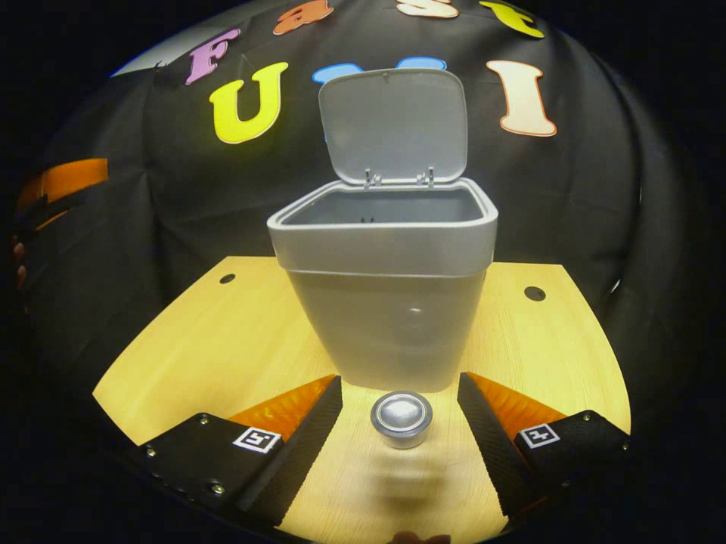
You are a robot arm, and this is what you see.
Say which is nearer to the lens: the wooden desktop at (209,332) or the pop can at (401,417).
pop can

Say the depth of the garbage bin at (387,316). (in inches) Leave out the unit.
8.2

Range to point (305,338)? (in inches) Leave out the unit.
16.9

